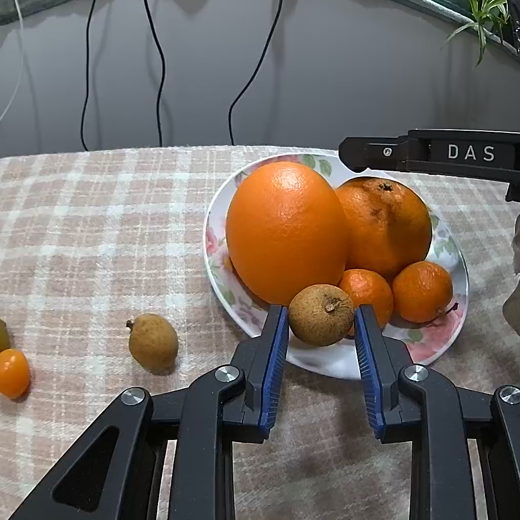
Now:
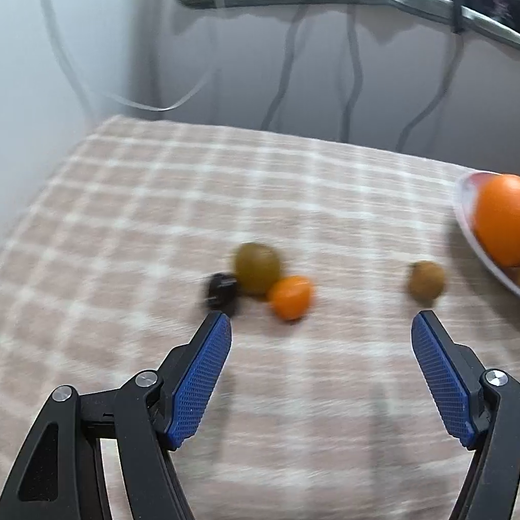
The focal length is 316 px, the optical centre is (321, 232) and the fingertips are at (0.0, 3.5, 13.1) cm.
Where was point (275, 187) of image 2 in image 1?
[23, 230]
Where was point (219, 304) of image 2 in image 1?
out of view
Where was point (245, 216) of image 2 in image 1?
out of view
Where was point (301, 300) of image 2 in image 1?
[10, 379]
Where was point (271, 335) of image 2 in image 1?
[5, 413]
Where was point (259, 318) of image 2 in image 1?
out of view
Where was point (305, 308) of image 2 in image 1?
[27, 383]
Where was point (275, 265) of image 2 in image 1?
out of view
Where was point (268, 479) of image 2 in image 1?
out of view
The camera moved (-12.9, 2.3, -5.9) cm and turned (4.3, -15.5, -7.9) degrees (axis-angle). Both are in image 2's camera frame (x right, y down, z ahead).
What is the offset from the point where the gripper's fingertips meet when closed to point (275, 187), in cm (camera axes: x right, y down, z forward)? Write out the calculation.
Match in image 1: (23, 230)
Lens distortion: too large to triangulate
Estimated depth: about 26.5 cm
Right of the camera = (x - centre x) * depth / focal length = (275 - 321) * 26.5 / 316 = -3.9 cm
Down from the camera = (y - centre y) * depth / focal length = (187 - 232) * 26.5 / 316 = -3.8 cm
From the fingertips = (right, down, depth) - fingertips = (-3.9, -3.8, 26.5) - (0.0, 3.5, 13.1) = (-3.9, -7.3, 13.4) cm
Would the fingertips close on that exact spot? no
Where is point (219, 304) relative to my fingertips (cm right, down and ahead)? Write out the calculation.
Match in image 1: out of view, so can't triangulate
Estimated depth: about 16.9 cm
Right of the camera: about -5.7 cm
Down from the camera: about 4.1 cm
From the fingertips = (right, down, depth) - fingertips = (-5.7, 4.1, 16.9) - (0.0, 3.5, 13.1) = (-5.7, 0.6, 3.8) cm
Would the fingertips close on that exact spot? no
